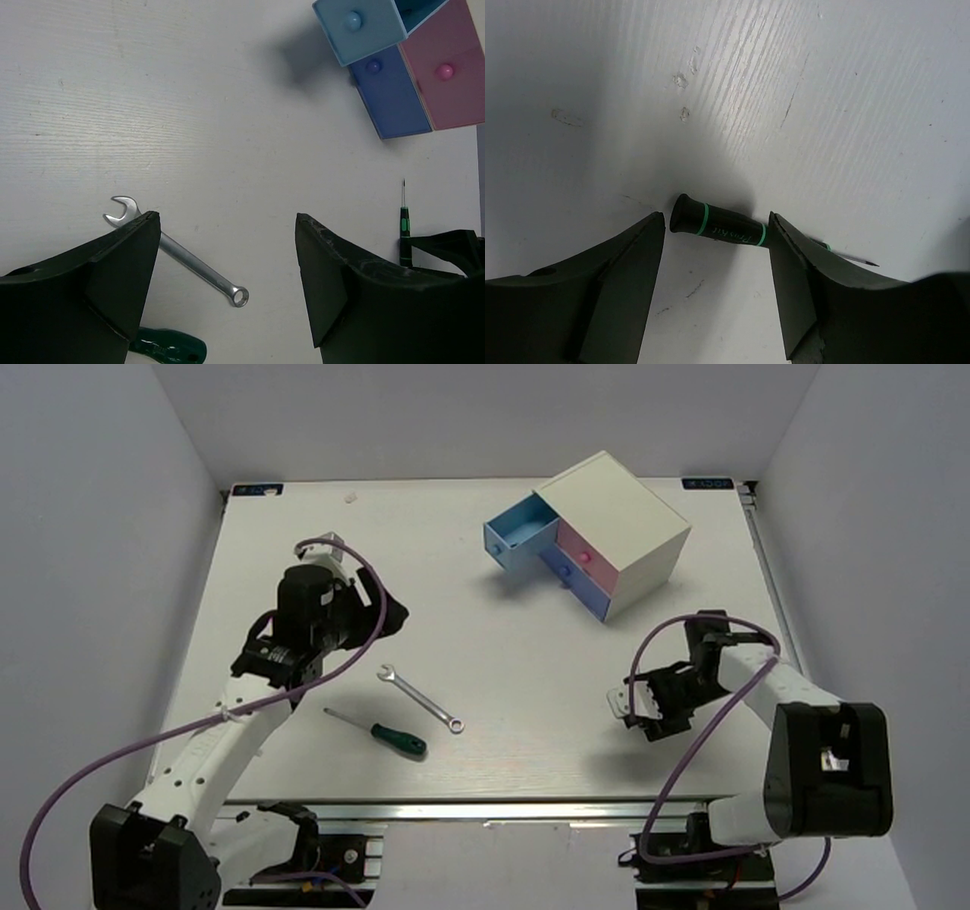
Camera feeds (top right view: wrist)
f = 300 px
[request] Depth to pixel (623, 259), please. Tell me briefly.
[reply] The distance from the camera to pixel (623, 259) is 9.3 cm.
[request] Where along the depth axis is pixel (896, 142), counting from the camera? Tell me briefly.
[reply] In camera coordinates, pixel (896, 142) has a depth of 17.1 cm.
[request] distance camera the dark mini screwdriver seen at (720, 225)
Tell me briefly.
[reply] The camera is separated from the dark mini screwdriver seen at (720, 225) by 14.9 cm.
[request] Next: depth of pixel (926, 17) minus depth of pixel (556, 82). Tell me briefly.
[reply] Measured from the camera, pixel (926, 17) sits behind pixel (556, 82) by 2.6 cm.
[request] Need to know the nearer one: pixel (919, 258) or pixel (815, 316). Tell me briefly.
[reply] Measured from the camera, the closer of pixel (919, 258) and pixel (815, 316) is pixel (815, 316).
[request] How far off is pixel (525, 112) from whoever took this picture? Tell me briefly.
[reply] The camera sees pixel (525, 112) at a depth of 12.4 cm.
